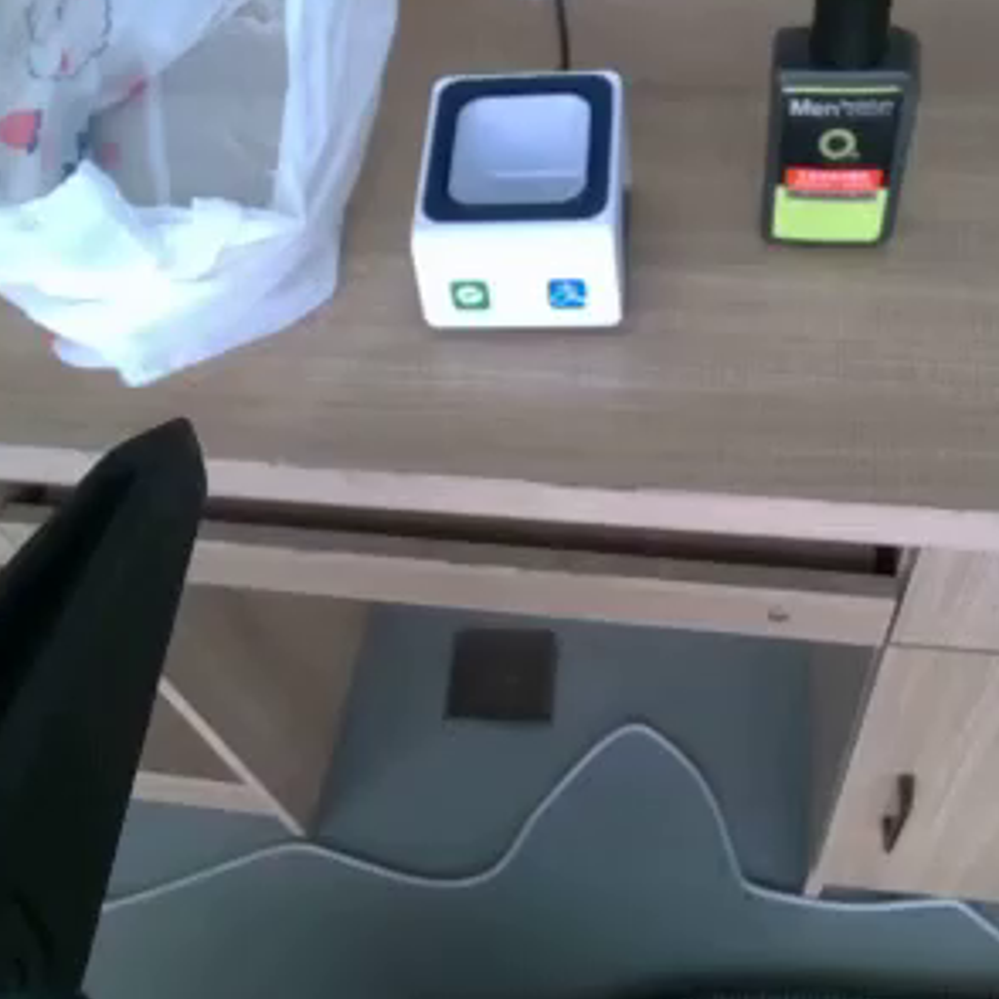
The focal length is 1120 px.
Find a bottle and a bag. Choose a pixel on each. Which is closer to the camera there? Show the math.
Bottle: pixel (847, 56), depth ≈ 46.4 cm
Bag: pixel (168, 35), depth ≈ 69.0 cm
Depths: 46.4 < 69.0
Closer to the camera: bottle
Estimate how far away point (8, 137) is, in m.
0.59
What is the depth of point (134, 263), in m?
0.48
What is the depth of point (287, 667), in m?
1.07
